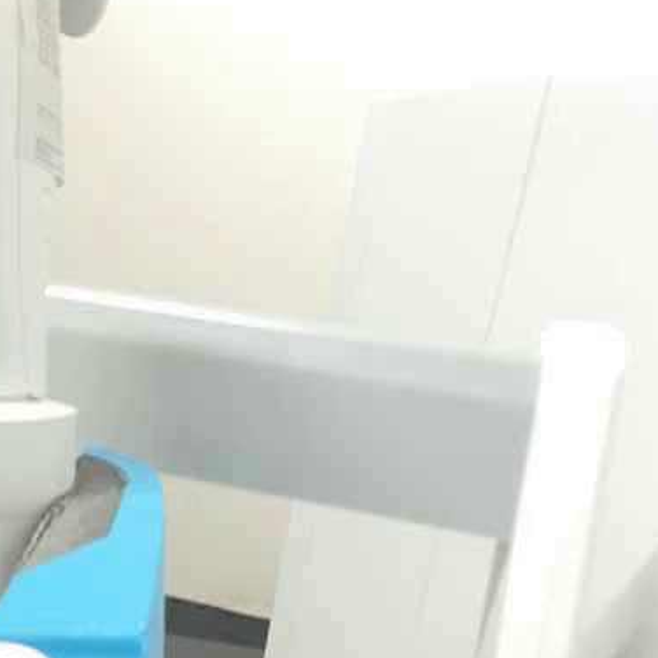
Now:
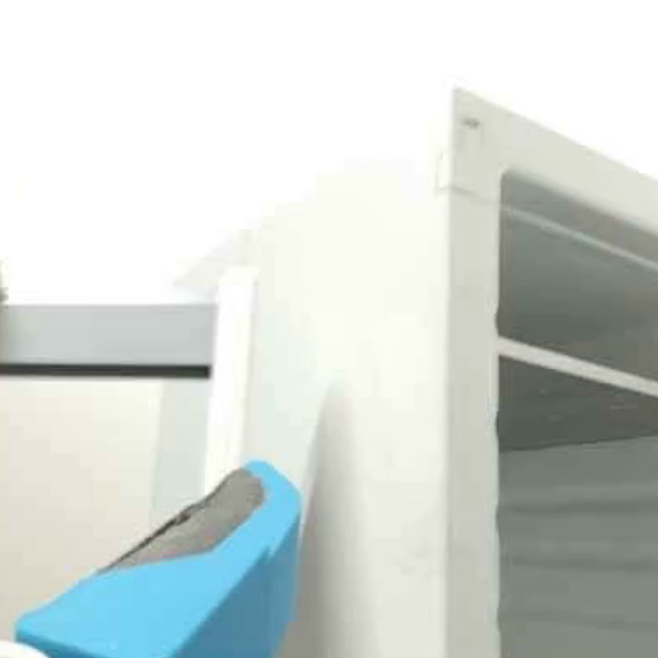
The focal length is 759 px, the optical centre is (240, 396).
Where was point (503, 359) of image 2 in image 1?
out of view
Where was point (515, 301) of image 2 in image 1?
out of view
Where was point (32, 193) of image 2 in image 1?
out of view
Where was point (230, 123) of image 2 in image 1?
out of view
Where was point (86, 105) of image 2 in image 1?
out of view
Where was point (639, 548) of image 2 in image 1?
out of view
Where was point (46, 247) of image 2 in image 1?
out of view
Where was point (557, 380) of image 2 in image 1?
out of view
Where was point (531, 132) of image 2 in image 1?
out of view
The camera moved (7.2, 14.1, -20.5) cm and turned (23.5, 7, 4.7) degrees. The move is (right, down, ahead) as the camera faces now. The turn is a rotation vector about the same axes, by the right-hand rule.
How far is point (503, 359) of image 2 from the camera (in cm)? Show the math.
Match in image 1: out of view, so can't triangulate
Depth: about 43.6 cm
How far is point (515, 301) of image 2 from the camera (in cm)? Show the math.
Match in image 1: out of view, so can't triangulate
Depth: about 61.6 cm
